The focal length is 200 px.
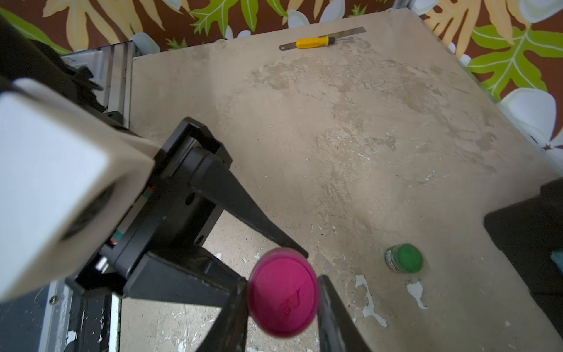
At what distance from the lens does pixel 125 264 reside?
0.096 meters

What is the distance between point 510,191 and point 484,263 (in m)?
0.135

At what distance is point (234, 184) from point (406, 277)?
11.25 inches

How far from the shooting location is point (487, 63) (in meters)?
0.432

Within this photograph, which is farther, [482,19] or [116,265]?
[482,19]

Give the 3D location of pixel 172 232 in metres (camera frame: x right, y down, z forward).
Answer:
(-0.063, 0.031, 0.115)

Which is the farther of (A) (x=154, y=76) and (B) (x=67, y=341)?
(A) (x=154, y=76)

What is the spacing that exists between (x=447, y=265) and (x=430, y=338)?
0.304ft

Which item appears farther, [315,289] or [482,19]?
[482,19]

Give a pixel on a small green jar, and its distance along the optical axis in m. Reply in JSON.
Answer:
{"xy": [405, 258], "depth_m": 0.248}

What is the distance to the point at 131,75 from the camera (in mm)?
427

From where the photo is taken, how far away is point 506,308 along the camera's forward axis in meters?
0.257

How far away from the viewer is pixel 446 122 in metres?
0.379

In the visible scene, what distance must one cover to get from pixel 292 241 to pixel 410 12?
68.9 cm

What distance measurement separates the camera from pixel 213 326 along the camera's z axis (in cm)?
6.7

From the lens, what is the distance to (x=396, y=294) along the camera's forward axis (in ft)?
0.865

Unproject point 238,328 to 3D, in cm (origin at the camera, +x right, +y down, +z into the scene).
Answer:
(-1.6, 5.4, 7.6)

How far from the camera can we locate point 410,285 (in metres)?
0.268
